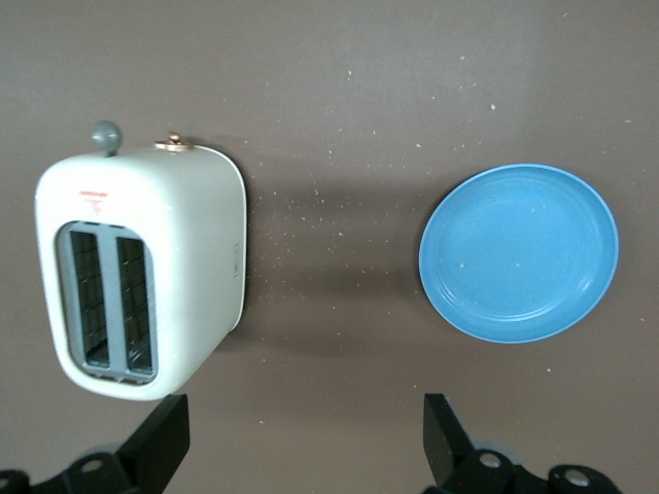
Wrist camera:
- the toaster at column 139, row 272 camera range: 0.355 m
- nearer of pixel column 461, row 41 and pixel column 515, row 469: pixel column 515, row 469
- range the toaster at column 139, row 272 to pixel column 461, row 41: 0.375 m
